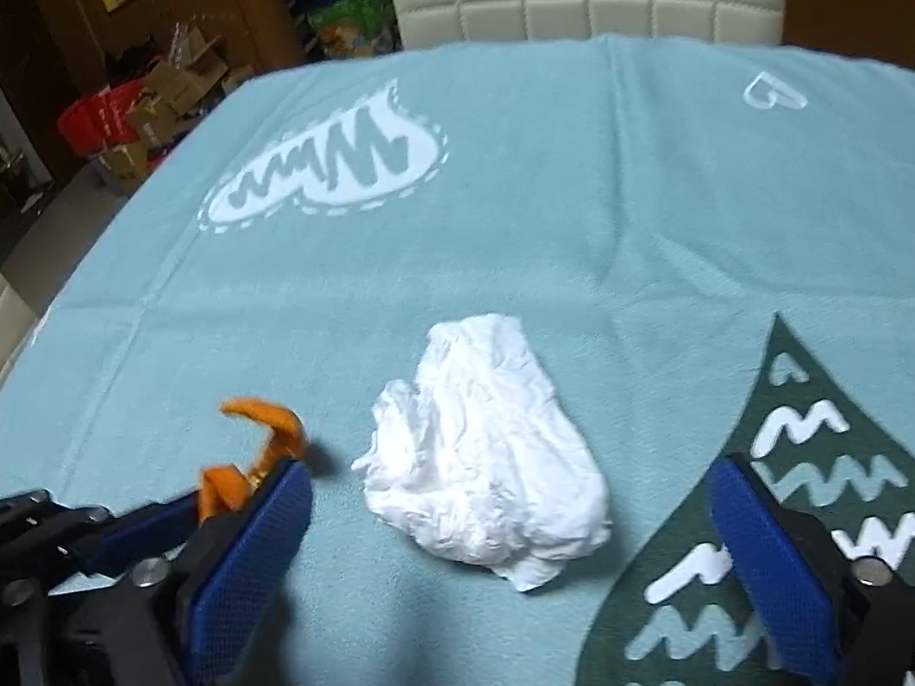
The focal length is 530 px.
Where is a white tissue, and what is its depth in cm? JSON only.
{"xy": [485, 461], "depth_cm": 13.5}
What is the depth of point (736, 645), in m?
0.119
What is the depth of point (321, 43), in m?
2.141
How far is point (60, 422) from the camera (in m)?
0.207
